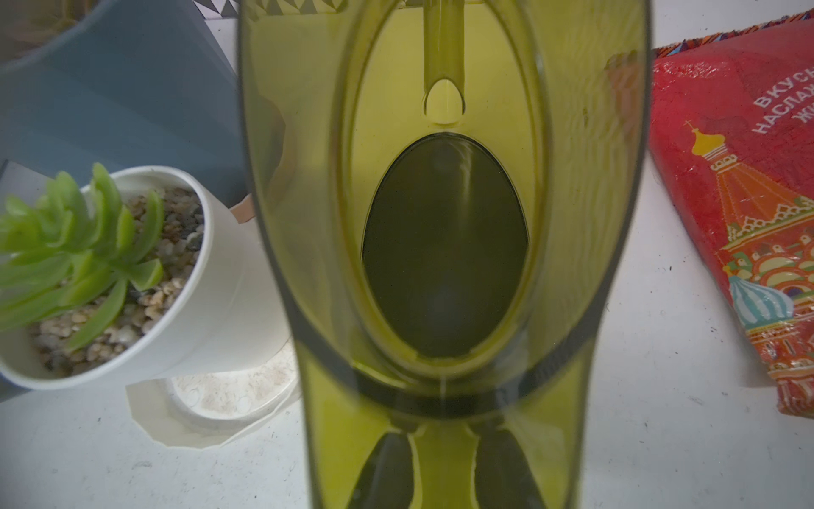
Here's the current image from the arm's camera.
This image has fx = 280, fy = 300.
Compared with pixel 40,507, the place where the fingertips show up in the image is higher.
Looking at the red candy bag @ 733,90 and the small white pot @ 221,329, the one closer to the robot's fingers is the small white pot.
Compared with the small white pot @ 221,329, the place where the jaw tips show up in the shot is lower.
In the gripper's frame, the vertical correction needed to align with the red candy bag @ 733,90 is 10.1 cm up.
